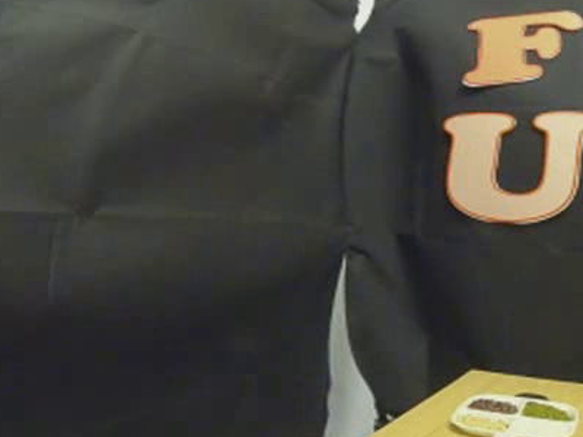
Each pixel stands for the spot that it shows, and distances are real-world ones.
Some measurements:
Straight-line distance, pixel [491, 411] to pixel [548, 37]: 0.92 metres.
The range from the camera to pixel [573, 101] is 0.82 metres.
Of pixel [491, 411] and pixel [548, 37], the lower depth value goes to pixel [491, 411].
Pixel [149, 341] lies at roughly 0.78 metres from the camera.
